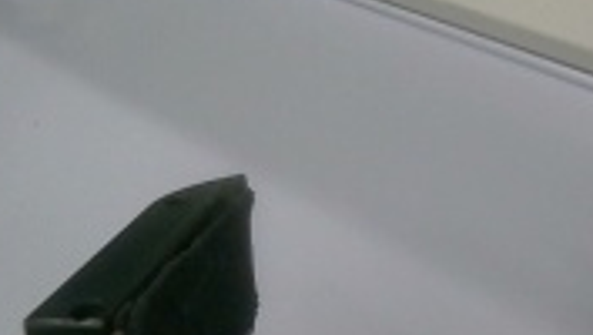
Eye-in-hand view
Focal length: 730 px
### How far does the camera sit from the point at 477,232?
7.7 inches

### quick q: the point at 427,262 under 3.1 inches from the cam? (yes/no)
no

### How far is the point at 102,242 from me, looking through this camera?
9.0 inches

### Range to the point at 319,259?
8.0 inches

